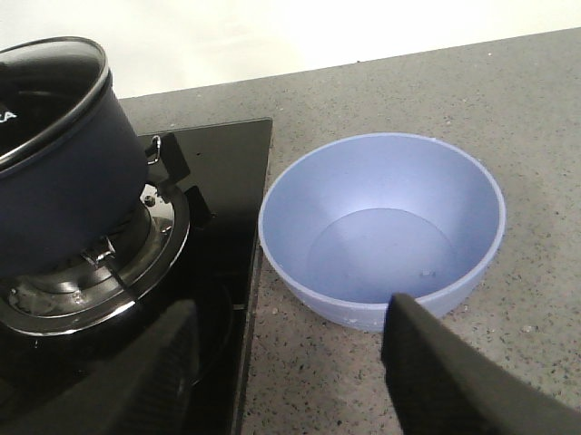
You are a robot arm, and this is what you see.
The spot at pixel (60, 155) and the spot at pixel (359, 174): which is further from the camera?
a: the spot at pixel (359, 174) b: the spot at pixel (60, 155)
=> a
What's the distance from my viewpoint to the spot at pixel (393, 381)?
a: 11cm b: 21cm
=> a
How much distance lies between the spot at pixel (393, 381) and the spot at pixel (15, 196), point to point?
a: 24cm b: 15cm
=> a
